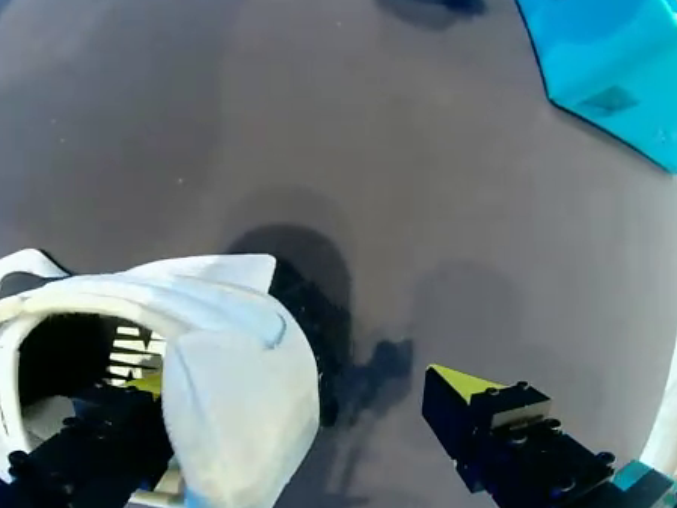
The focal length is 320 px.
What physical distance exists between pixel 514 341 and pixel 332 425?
0.419ft

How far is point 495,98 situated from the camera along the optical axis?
182 mm

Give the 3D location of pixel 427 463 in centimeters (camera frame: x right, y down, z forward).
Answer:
(6.2, 13.8, 17.2)

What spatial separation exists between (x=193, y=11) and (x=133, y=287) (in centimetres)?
19.3

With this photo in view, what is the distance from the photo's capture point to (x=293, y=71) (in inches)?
6.33

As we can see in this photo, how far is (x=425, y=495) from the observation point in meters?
0.172

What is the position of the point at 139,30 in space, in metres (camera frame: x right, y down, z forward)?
(-0.132, -0.154, 0.144)

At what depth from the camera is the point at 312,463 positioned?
0.160 m

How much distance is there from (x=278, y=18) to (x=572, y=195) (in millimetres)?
242

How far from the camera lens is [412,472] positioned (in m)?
0.170

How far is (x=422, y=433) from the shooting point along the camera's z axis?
171mm

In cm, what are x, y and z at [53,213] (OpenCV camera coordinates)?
(-17.5, -2.6, 13.6)

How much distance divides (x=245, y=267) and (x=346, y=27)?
16.1cm

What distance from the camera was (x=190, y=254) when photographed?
0.152 meters

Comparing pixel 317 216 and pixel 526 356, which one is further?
pixel 526 356

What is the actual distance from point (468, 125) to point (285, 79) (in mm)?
115

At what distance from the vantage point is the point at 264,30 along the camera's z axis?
15.8 cm

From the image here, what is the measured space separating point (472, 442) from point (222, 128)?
6.94 inches

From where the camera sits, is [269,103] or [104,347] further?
[269,103]

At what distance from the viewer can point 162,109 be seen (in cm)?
14.9

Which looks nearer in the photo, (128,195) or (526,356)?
(128,195)
